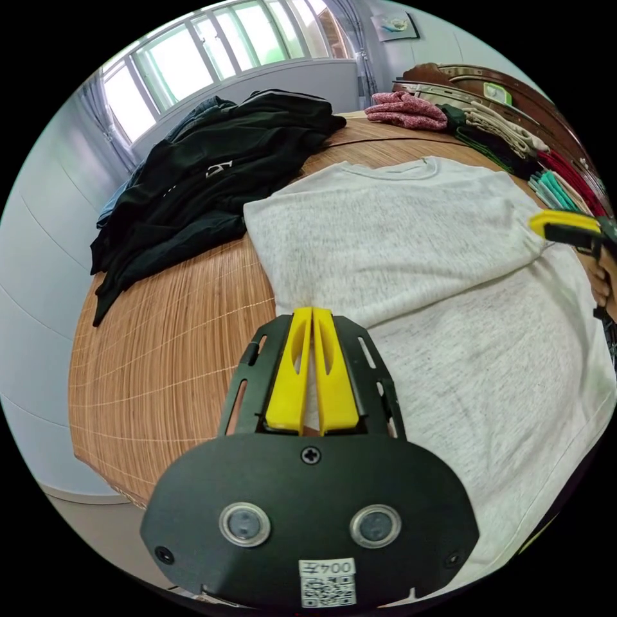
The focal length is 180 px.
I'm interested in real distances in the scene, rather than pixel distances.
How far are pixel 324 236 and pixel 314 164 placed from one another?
0.363m

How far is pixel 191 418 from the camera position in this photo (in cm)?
19.0

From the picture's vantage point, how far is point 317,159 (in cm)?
42.1

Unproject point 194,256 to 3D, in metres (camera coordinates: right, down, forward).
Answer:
(-0.255, -0.129, 0.336)

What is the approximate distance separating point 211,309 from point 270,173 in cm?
35.1

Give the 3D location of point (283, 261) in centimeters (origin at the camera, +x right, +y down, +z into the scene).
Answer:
(-3.5, -6.7, 22.0)

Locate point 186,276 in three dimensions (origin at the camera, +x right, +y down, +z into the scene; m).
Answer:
(-0.259, -0.080, 0.318)

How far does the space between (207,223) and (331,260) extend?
0.961 ft

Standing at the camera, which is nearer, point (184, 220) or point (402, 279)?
point (402, 279)

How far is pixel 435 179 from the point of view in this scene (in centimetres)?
26.0

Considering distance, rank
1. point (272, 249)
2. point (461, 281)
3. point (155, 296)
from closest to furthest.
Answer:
point (461, 281) < point (272, 249) < point (155, 296)

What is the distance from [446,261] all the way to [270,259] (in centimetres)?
22.2

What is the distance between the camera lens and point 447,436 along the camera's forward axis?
112mm

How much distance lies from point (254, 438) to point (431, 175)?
0.492m

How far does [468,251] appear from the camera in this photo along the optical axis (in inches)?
6.59

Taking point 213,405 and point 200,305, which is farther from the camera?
point 200,305

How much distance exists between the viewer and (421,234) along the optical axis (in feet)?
0.636

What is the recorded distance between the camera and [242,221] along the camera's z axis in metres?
0.322

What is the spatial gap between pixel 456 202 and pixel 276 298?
33.5 cm

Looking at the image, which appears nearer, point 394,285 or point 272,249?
point 394,285

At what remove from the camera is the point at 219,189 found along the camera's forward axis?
0.325 m

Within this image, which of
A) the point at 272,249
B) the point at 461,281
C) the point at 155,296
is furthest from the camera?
the point at 155,296

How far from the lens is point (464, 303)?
0.528 ft
